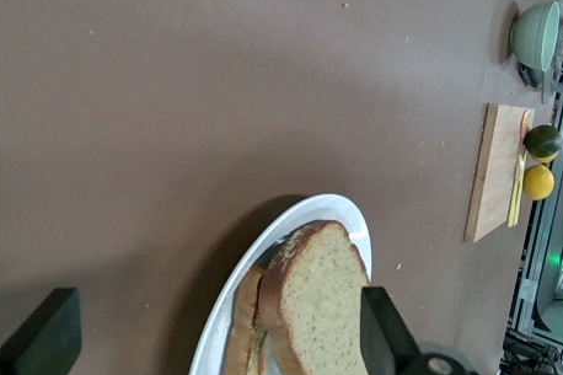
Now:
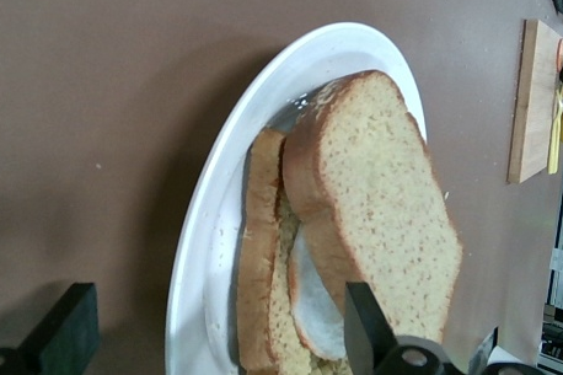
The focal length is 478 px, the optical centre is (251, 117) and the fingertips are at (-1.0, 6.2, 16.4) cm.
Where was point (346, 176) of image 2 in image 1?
[298, 306]
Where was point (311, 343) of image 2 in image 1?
out of view
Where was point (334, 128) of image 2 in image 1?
[293, 274]
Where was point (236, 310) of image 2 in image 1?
out of view
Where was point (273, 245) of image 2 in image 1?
[250, 343]
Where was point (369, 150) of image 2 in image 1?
[318, 280]
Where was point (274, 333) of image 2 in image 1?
out of view
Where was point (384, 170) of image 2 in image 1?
[327, 293]
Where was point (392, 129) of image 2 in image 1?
[337, 262]
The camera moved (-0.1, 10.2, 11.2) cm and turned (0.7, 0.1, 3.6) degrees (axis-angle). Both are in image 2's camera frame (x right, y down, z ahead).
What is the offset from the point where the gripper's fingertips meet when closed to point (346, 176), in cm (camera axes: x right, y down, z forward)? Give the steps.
Match in image 1: (298, 306)
Lens distortion: small
With the camera's turn undone = (298, 306) rotated by (-0.7, -0.1, -3.6) degrees = (309, 309)
Disparity in y = 309 - 176 = 133 px
Pixels from centre = 309 - 117 = 192 px
Depth = (focal length * move down - pixels from centre * move ahead) / disparity = (478 * 10.2 - 192 * 11.2) / 133 = (4875.6 - 2150.4) / 133 = 2725.2 / 133 = 20.5 cm
Right of the camera = (x - centre x) * depth / focal length = (346 - 251) * 20.5 / 478 = 4.1 cm
Down from the camera = (y - centre y) * depth / focal length = (176 - 117) * 20.5 / 478 = 2.5 cm
From the fingertips = (right, down, depth) - fingertips = (4.1, 2.5, 20.5) - (-1.0, 6.2, 16.4) = (5.1, -3.7, 4.1) cm
Would closing now pinch that exact spot? no
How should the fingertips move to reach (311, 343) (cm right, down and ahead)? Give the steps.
Match in image 1: out of view, so can't triangulate
Depth: about 22.5 cm
Right of the camera = (x - centre x) * depth / focal length = (311 - 251) * 22.5 / 478 = 2.8 cm
Down from the camera = (y - centre y) * depth / focal length = (343 - 117) * 22.5 / 478 = 10.6 cm
From the fingertips = (right, down, depth) - fingertips = (2.8, 10.6, 22.5) - (-1.0, 6.2, 16.4) = (3.8, 4.4, 6.1) cm
Would closing now pinch that exact spot? no
